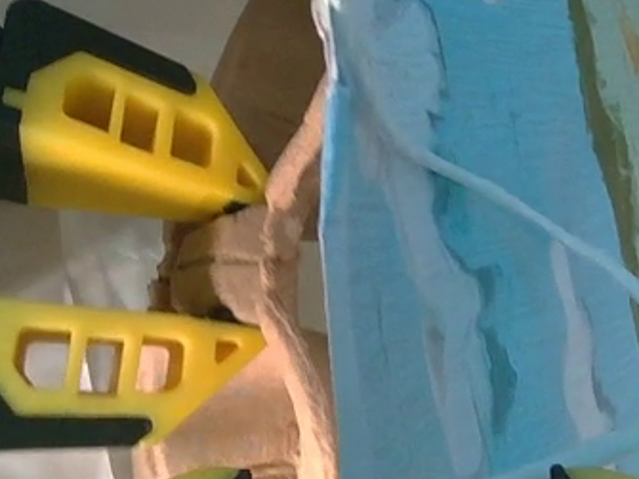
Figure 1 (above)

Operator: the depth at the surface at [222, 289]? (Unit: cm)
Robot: About 16.1 centimetres.
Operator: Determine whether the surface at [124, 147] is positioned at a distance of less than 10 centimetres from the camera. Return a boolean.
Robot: False
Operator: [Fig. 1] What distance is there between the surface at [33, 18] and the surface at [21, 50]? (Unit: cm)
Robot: About 0.7 centimetres.
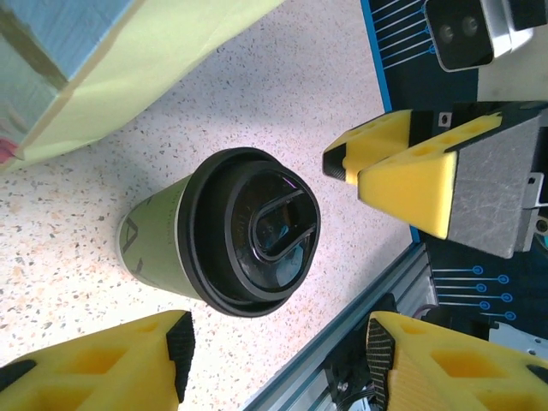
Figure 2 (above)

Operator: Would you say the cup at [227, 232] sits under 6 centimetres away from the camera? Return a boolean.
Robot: False
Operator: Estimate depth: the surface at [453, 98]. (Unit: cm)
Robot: About 60.5 centimetres.
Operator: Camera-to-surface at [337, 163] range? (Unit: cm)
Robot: About 20.2 centimetres.
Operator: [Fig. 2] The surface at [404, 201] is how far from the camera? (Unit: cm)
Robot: About 13.7 centimetres.
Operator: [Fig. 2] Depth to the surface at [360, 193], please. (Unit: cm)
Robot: About 14.9 centimetres.
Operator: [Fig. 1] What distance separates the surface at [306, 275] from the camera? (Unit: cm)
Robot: About 15.0 centimetres.
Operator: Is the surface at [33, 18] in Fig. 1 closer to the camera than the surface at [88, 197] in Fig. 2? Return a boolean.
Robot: True
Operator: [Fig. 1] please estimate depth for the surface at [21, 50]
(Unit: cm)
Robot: About 14.1 centimetres.
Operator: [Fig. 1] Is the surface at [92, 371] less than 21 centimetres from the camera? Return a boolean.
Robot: True
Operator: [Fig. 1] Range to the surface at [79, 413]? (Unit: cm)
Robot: About 13.8 centimetres.
